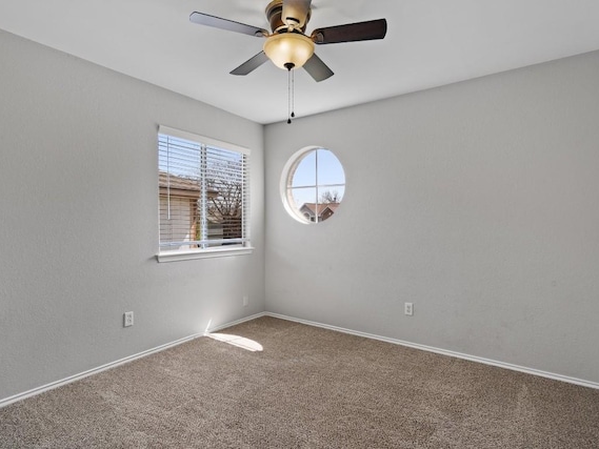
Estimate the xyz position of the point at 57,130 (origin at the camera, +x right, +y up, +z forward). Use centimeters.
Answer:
(-171, 66, 249)

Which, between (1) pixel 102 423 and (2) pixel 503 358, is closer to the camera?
(1) pixel 102 423

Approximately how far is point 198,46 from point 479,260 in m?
2.72

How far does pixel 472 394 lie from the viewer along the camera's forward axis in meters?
2.38

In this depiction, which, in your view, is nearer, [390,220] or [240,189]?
[390,220]

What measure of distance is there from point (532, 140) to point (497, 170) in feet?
1.04

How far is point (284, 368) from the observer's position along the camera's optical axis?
279 centimetres

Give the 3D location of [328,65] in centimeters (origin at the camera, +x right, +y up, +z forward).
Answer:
(23, 122, 271)

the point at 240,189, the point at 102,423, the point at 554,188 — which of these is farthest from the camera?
the point at 240,189

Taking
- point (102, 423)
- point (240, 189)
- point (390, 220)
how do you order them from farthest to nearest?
point (240, 189)
point (390, 220)
point (102, 423)

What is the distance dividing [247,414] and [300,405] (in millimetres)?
336

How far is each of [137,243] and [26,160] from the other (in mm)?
982

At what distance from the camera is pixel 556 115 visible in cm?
260

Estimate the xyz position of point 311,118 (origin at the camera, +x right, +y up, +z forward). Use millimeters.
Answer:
(129, 1183, 3920)

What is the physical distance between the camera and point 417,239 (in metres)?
3.25

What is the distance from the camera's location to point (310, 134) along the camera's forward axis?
394 centimetres

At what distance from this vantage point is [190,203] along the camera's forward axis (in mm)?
3537

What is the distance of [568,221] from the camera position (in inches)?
101

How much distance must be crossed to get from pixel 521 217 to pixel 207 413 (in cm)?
266

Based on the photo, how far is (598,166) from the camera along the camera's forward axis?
2464 mm

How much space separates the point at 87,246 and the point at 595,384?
3.80m

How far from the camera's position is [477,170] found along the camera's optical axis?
2938mm

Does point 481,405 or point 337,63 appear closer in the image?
point 481,405
